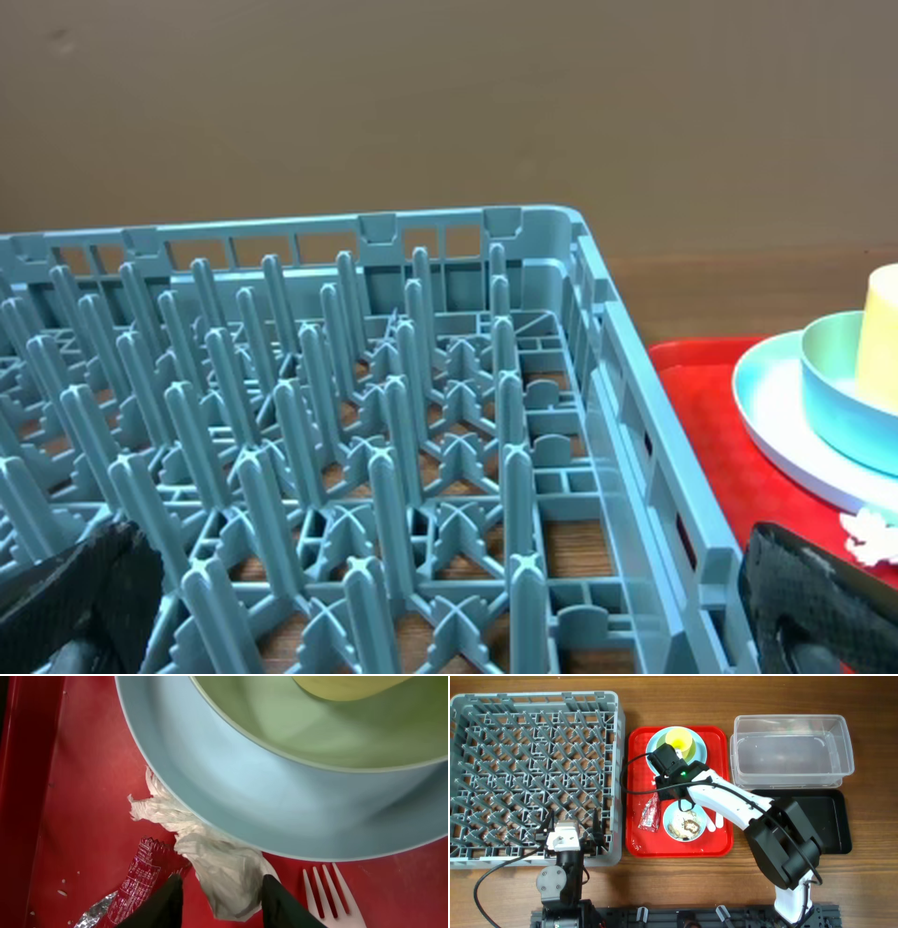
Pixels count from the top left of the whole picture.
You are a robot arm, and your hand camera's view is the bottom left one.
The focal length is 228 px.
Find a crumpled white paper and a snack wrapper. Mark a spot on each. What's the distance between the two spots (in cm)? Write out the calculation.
Crumpled white paper: pixel (217, 868), depth ~ 10.2 cm
Snack wrapper: pixel (137, 881), depth ~ 11.0 cm
Difference across the image ~ 4.0 cm
Depth difference = 11.0 - 10.2 = 0.8 cm
Total distance = sqrt(difference across the image**2 + depth difference**2) = sqrt(4.0**2 + 0.8**2) = 4.1 cm
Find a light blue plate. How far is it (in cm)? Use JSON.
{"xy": [280, 809], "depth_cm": 11.4}
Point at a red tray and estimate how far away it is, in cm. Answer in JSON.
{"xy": [84, 816], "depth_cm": 13.1}
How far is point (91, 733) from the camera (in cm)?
12.7
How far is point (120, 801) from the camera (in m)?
0.128
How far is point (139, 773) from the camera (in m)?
0.126
